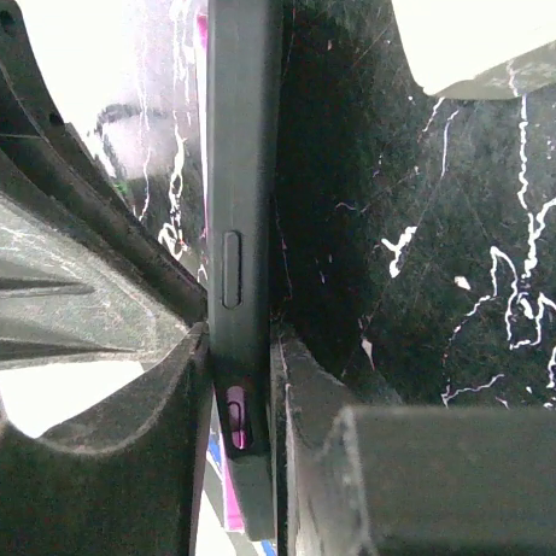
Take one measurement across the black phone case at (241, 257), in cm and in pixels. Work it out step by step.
Actual size ≈ 1.3 cm
Edges: (207, 257), (268, 257)
Size in the image = 268 - 207 = 61 px
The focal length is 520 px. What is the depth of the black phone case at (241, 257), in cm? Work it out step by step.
Depth = focal length · actual size / size in the image = 520 · 1.3 / 61 = 11.1 cm
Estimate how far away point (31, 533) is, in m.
0.046
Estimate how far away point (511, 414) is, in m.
0.035
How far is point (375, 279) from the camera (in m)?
0.139
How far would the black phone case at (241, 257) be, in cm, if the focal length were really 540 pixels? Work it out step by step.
Depth = focal length · actual size / size in the image = 540 · 1.3 / 61 = 11.5 cm
